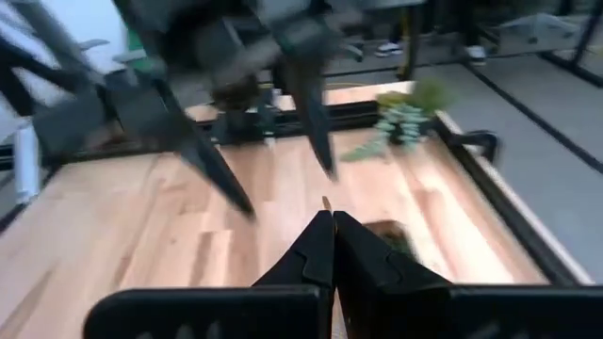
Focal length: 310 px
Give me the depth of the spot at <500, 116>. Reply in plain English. Seen from the camera, the spot at <500, 116> lies at a depth of 2.11 m.
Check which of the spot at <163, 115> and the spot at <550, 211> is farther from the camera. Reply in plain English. Of the spot at <163, 115> and the spot at <550, 211>, the one with the larger depth is the spot at <550, 211>.
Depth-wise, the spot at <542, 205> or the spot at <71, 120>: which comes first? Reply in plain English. Comparing the spot at <542, 205> and the spot at <71, 120>, the smaller distance from the camera belongs to the spot at <71, 120>.
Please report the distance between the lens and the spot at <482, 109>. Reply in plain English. Looking through the camera, the spot at <482, 109> is about 2.20 m away.
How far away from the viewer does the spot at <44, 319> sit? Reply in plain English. The camera is separated from the spot at <44, 319> by 0.35 m.
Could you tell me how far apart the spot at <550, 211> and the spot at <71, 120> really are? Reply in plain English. In the real scene, the spot at <550, 211> and the spot at <71, 120> are separated by 1.84 m, point to point.
